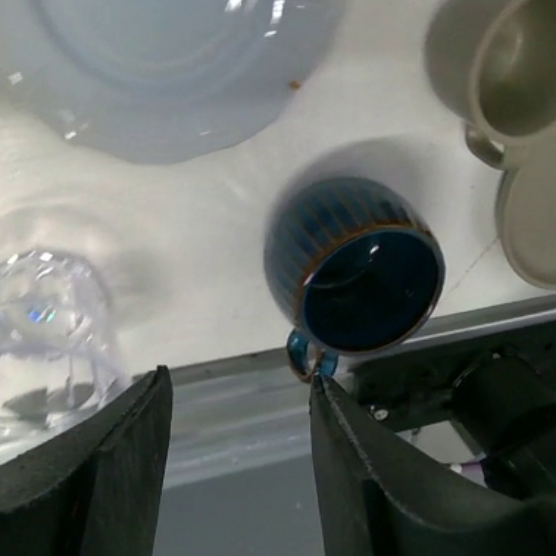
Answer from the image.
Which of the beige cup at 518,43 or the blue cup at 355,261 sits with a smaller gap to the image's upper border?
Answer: the beige cup
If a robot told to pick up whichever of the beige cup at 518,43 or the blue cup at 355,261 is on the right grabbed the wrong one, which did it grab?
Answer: the blue cup
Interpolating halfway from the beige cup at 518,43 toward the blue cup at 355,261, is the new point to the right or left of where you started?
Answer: left
